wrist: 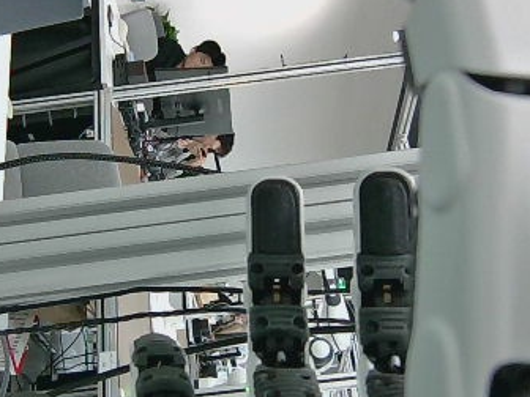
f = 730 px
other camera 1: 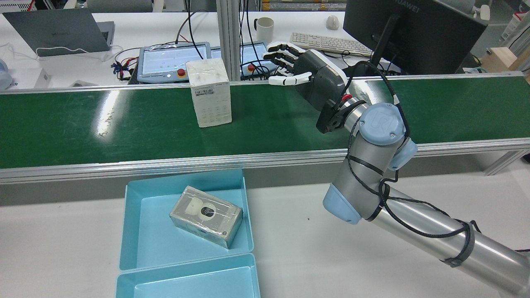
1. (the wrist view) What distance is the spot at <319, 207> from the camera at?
42.1 centimeters
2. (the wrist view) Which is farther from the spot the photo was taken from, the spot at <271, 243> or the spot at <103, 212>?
The spot at <103, 212>
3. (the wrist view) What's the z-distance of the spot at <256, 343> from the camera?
22.1 centimeters
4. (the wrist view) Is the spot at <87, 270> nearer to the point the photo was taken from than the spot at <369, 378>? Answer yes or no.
No
